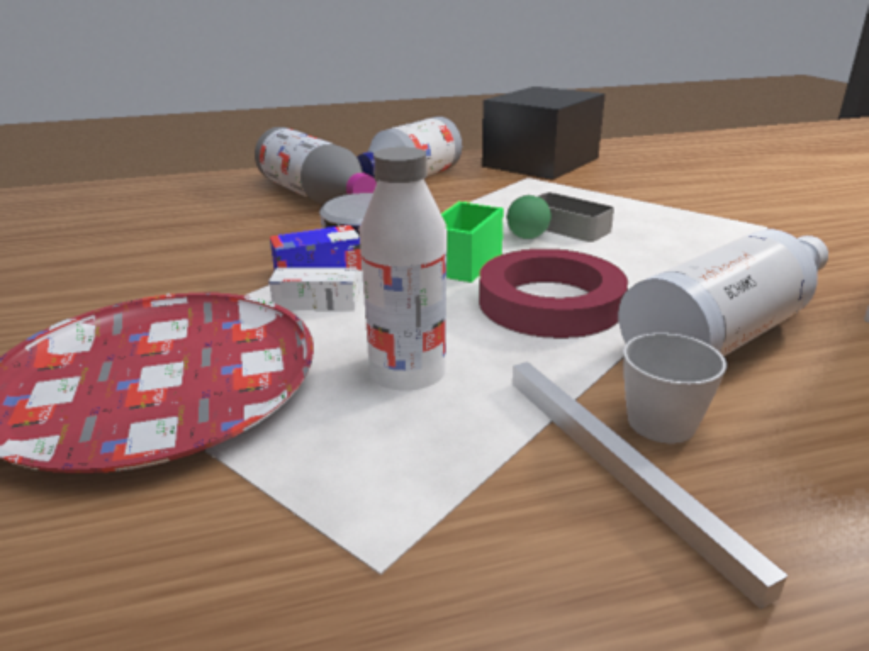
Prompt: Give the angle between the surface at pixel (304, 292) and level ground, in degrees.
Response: 90 deg

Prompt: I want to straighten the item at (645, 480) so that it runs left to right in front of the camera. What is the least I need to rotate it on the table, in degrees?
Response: 63 deg

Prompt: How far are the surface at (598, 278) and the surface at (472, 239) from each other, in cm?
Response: 11 cm

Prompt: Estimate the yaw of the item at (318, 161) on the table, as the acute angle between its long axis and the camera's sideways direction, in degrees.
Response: 52 deg

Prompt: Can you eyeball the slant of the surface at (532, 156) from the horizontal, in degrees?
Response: 90 deg

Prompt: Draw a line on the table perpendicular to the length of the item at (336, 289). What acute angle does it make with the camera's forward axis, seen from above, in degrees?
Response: 2 deg

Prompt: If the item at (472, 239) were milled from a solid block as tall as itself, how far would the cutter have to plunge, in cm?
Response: 4 cm

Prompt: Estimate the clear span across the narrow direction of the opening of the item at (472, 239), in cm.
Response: 4 cm

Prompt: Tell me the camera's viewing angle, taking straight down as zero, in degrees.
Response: 61 deg

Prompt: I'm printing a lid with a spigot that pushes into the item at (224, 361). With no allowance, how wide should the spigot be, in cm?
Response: 20 cm

